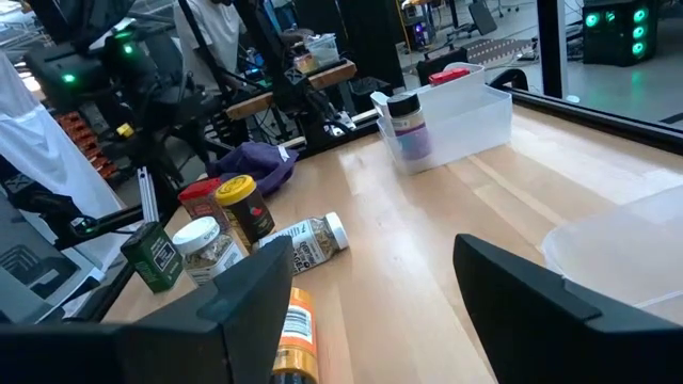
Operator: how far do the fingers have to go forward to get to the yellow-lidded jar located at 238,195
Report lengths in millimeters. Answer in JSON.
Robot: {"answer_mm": 282}
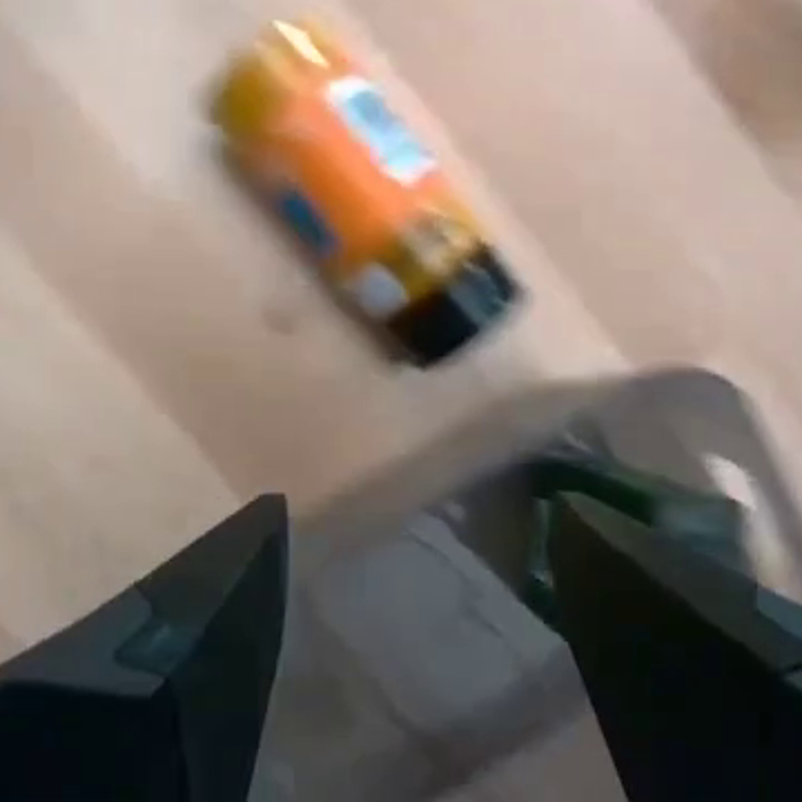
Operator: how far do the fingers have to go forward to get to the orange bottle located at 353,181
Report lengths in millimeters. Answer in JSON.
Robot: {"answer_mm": 128}
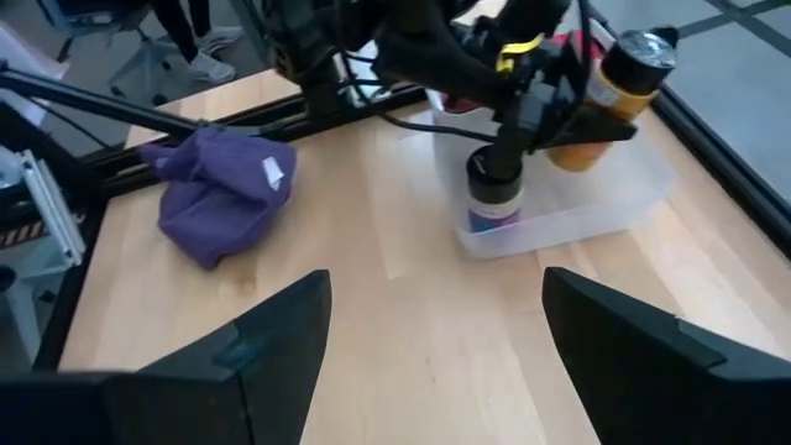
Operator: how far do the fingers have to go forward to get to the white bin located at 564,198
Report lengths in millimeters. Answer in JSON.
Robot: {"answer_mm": 308}
